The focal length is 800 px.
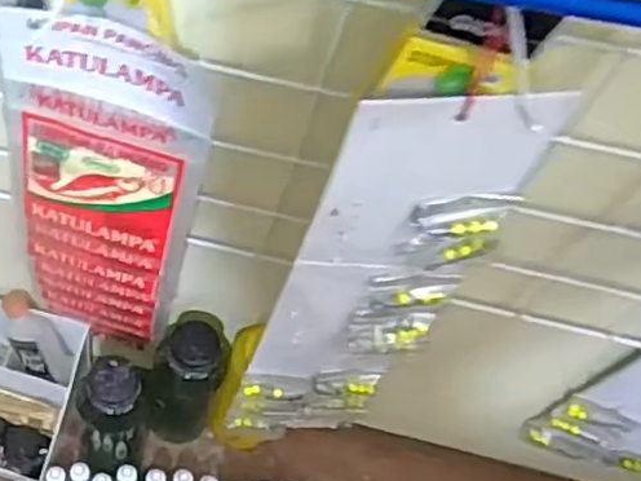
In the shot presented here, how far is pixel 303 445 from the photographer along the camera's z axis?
0.80 meters

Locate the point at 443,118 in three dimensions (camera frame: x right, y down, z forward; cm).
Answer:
(4.9, -5.3, 39.2)

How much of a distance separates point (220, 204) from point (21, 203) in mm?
131

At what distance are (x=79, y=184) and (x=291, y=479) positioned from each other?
16.37 inches

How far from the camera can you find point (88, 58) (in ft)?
1.32

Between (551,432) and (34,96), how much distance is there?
50.1cm

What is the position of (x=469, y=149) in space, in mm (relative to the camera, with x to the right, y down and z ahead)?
(64, -41, 418)

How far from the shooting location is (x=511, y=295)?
0.57 meters

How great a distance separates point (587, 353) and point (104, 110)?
43.2 cm

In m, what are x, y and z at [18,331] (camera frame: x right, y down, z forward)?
(-0.273, 0.082, 0.688)

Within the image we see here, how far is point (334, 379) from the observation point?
615 millimetres

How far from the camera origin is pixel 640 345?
59.7cm

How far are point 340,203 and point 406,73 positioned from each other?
0.265 feet

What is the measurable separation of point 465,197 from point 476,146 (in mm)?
35

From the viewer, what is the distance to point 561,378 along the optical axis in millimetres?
713

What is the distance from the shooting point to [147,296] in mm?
587

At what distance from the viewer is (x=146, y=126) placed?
0.43m

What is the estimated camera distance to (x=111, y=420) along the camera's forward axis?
0.62 metres
